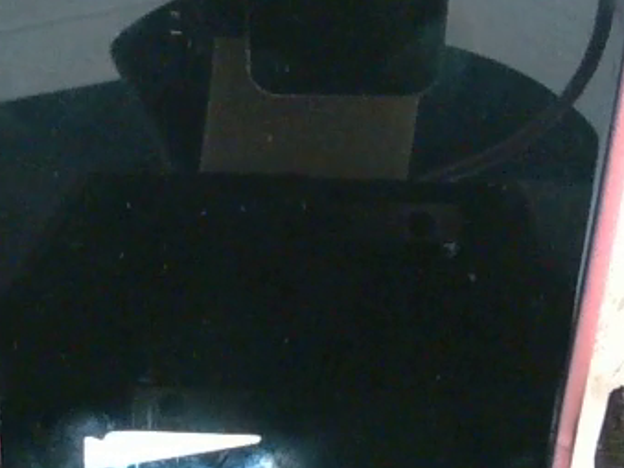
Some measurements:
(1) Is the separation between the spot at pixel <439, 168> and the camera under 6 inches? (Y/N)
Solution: Y
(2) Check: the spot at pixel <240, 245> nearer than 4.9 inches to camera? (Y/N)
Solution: Y
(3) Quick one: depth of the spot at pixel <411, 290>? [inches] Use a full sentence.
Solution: From where the picture was taken, the spot at pixel <411, 290> is about 3.4 inches away.
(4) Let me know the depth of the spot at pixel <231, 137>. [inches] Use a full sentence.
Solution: From the lens, the spot at pixel <231, 137> is about 3.1 inches away.
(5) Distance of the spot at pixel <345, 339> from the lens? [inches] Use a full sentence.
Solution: From the look of it, the spot at pixel <345, 339> is 3.4 inches from the camera.
